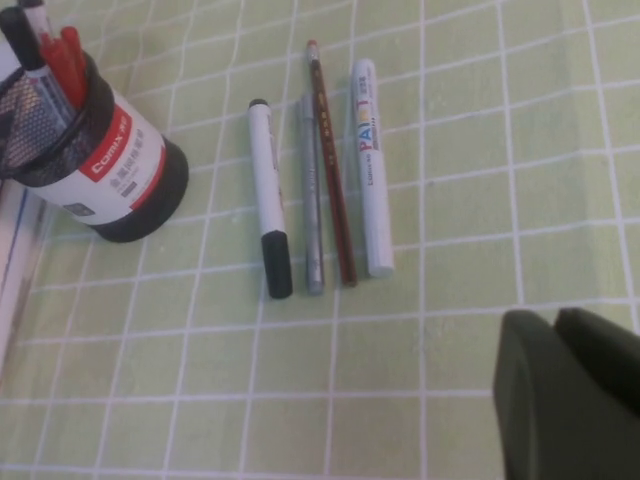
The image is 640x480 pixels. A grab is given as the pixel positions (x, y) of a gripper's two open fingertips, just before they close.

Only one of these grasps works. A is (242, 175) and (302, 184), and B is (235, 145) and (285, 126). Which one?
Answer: A

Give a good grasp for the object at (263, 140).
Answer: [[245, 205], [299, 186]]

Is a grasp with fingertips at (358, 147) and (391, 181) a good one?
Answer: No

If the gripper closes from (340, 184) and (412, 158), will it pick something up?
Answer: Yes

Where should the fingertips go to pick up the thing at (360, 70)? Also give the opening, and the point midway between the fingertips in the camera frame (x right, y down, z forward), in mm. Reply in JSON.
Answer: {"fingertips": [[346, 171], [403, 155]], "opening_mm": 36, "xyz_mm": [38, -50, 360]}

